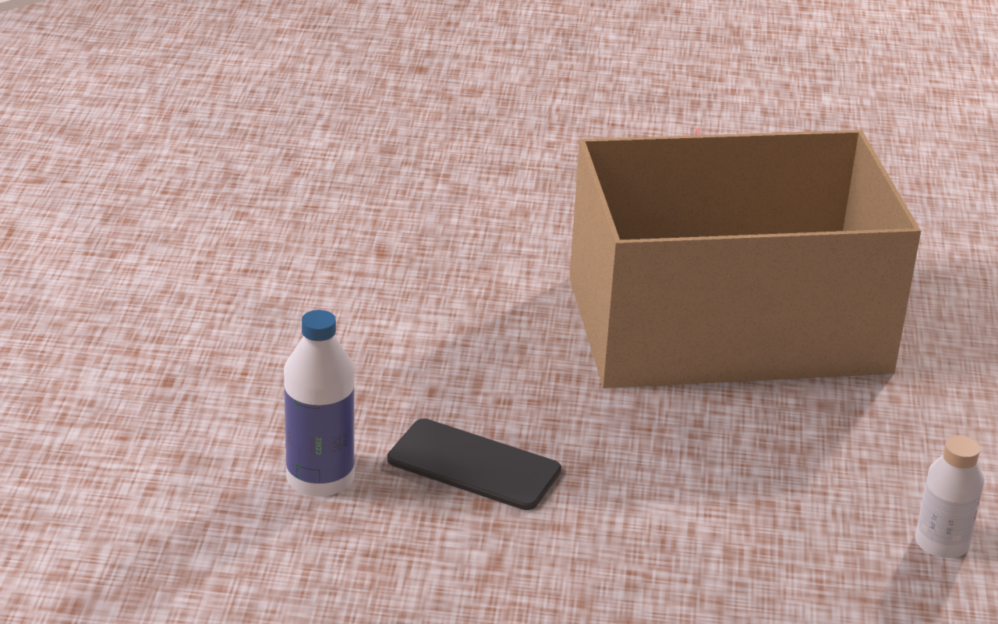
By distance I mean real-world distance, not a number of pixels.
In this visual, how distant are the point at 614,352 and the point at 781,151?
0.996 feet

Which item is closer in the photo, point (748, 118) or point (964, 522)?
point (964, 522)

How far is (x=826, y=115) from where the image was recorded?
249.2 cm

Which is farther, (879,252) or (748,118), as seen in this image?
(748,118)

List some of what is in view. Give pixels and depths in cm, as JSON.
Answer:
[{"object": "bottle", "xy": [319, 409], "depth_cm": 178.8}]

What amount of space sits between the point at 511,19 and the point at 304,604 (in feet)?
3.817

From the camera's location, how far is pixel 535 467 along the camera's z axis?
187.8 centimetres

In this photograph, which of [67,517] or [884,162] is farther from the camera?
[884,162]

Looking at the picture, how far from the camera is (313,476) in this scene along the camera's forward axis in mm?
1830

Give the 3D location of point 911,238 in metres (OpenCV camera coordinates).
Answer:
(0.399, -0.071, 1.949)

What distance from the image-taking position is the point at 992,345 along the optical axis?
2091mm

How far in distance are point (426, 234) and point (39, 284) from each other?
0.420 m

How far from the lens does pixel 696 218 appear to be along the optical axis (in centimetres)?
213.7

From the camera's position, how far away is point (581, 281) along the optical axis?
2.093m

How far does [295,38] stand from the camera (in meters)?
2.605

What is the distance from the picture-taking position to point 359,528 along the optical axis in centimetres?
180.8

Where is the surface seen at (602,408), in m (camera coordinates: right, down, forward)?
(0.101, 0.094, 1.972)

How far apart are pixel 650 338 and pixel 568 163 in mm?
447
